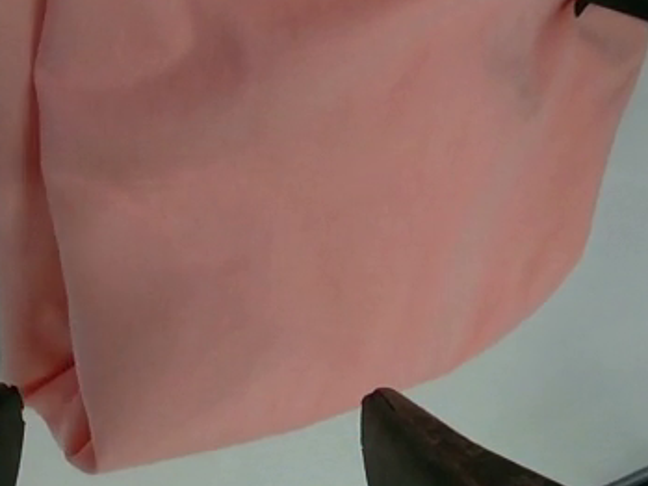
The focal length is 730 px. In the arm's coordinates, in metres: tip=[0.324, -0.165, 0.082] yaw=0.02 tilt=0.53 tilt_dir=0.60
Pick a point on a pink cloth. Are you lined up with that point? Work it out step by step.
Pink cloth: pixel (298, 102)
Spot straight below the gripper: (132, 303)
Error right in the image ≈ 0.049 m
Error up in the image ≈ 0.040 m
Image right, in the arm's axes = (cos(yaw), sin(yaw)) = (cos(0.02), sin(0.02)) = (1.000, 0.020)
Image up, in the arm's axes = (-sin(yaw), cos(yaw)) = (-0.020, 1.000)
Move = error right · image right + error up · image up = 0.049 · (1.000, 0.020) + 0.040 · (-0.020, 1.000) = (0.048, 0.041) m
Target = tip + move = (0.324, -0.165) + (0.048, 0.041) = (0.372, -0.124) m
Length of the move = √(0.048² + 0.041²) = 0.063 m
Lined up (within 0.02 m)? 0.063 ≥ 0.02, so no
